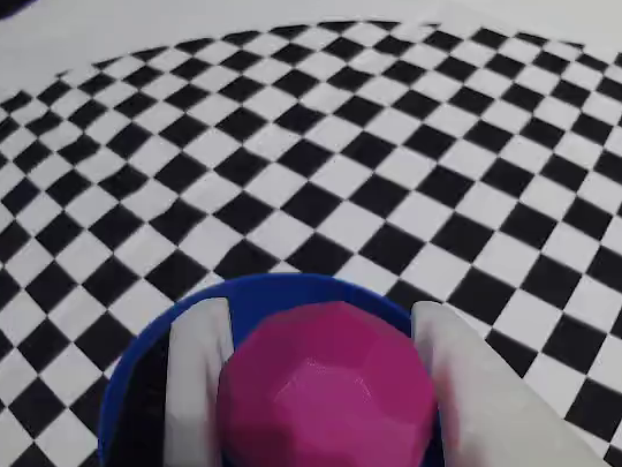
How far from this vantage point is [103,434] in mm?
161

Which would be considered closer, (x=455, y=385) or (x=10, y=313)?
(x=455, y=385)

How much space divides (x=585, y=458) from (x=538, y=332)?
0.515 ft

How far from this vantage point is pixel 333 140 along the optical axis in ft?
0.974

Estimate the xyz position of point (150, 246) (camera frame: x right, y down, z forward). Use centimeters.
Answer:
(-6.9, 0.6, 26.3)

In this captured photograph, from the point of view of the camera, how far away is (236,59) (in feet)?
1.160

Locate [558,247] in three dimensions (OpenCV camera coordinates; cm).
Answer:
(10.0, 0.6, 24.2)

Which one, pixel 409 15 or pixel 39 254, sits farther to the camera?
pixel 409 15

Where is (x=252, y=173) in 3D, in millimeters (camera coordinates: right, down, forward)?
(-27, -27, 287)

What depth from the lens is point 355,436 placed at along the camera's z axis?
3.27 inches

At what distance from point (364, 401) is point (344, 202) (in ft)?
0.620

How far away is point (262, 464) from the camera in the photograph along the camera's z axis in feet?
0.282

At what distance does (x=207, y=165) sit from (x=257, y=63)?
86mm

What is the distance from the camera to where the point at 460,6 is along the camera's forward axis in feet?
1.241

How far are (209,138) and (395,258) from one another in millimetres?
117

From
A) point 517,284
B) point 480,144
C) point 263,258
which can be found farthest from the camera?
point 480,144

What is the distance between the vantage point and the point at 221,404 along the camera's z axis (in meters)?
0.094

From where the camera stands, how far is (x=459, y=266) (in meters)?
0.242

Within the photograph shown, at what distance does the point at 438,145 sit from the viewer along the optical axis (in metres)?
0.289

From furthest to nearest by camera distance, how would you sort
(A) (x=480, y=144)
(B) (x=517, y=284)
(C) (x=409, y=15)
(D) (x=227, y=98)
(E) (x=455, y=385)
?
1. (C) (x=409, y=15)
2. (D) (x=227, y=98)
3. (A) (x=480, y=144)
4. (B) (x=517, y=284)
5. (E) (x=455, y=385)

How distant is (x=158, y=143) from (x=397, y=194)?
4.87 inches

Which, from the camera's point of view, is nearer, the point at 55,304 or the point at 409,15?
the point at 55,304

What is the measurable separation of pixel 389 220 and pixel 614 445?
0.432 feet
